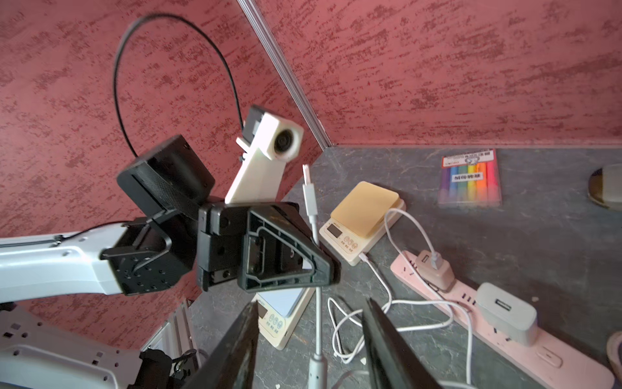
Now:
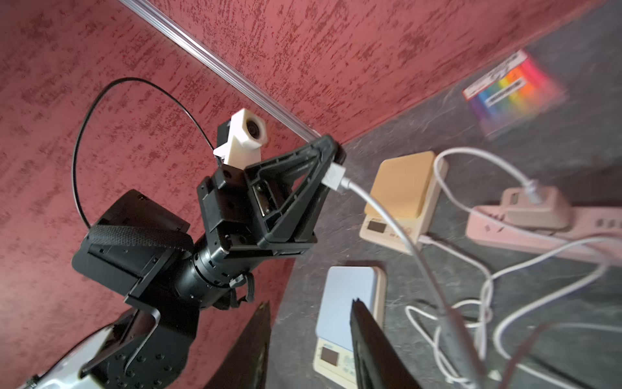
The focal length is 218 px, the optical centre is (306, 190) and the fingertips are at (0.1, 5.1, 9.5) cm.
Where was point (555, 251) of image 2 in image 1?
[433, 302]
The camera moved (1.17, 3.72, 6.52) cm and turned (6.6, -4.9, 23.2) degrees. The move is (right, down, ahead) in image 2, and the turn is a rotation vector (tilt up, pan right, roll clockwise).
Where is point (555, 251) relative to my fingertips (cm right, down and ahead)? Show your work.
Same point in image 1: (433, 302)
Lens distortion: small, but non-square pixels can throw off triangulation
Depth by eye ≈ 21.2 cm
Right of the camera ≈ 24.3 cm
Down from the camera ≈ 5.5 cm
From the fingertips = (right, down, depth) − fingertips = (24.3, 5.5, 21.2) − (0.1, 5.1, 9.5) = (24.2, 0.4, 11.7) cm
Would closing now pinch that exact spot? no
